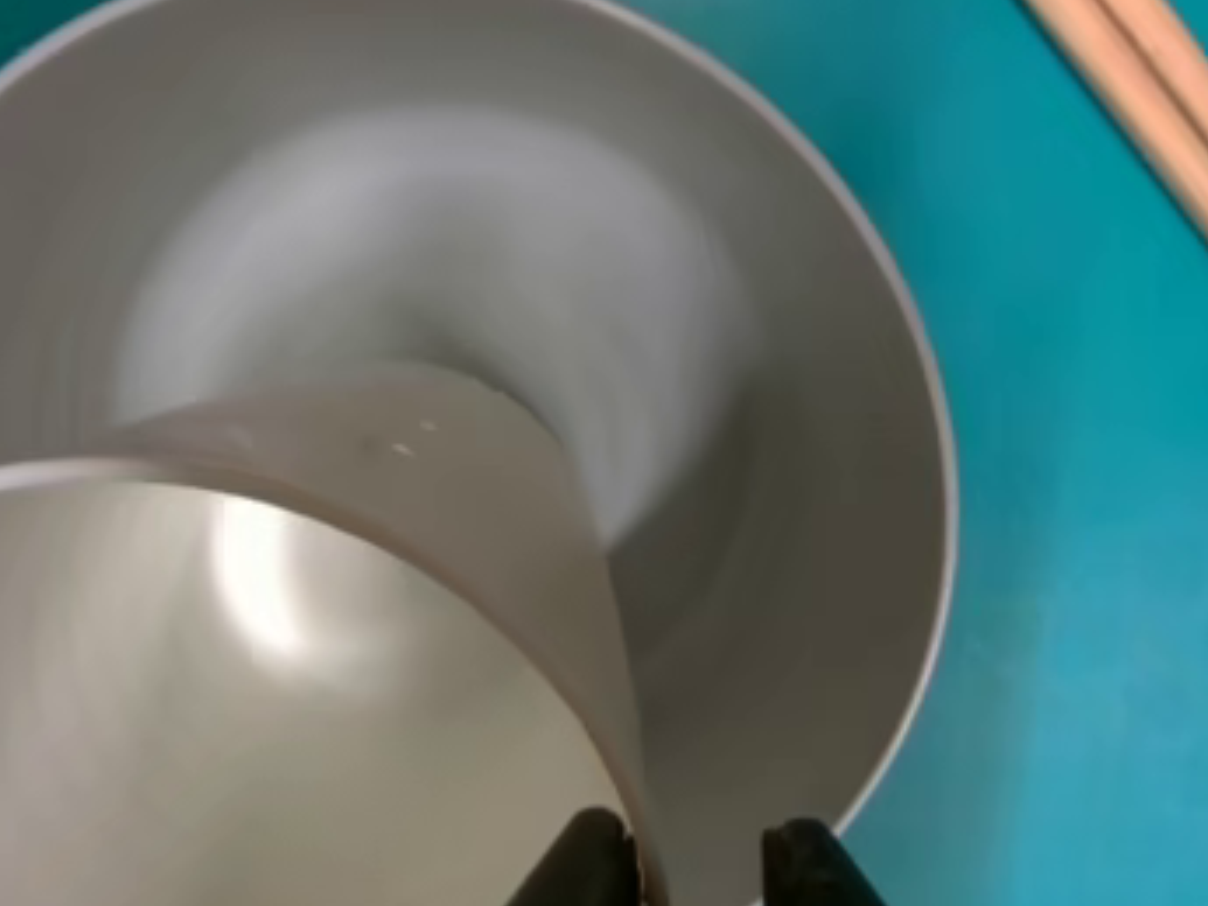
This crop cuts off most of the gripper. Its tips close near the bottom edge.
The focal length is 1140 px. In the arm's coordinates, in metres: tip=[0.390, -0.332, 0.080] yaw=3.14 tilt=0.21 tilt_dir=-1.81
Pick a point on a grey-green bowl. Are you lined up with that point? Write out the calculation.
Grey-green bowl: at (488, 218)
Where the gripper would land: (672, 572)
Gap right in the picture ≈ -0.024 m
Gap up in the picture ≈ 0.051 m
Picture right, in the arm's axes = (cos(yaw), sin(yaw)) = (cos(3.14), sin(3.14)) = (-1.000, 0.002)
Picture up, in the arm's axes = (-sin(yaw), cos(yaw)) = (-0.002, -1.000)
Move = gap right · picture right + gap up · picture up = -0.024 · (-1.000, 0.002) + 0.051 · (-0.002, -1.000) = (0.024, -0.051) m
Goal = tip + move = (0.390, -0.332) + (0.024, -0.051) = (0.414, -0.383) m
Length of the move = √(0.024² + (-0.051)²) = 0.056 m
Lined up (within 0.02 m)? 0.056 ≥ 0.02, so no
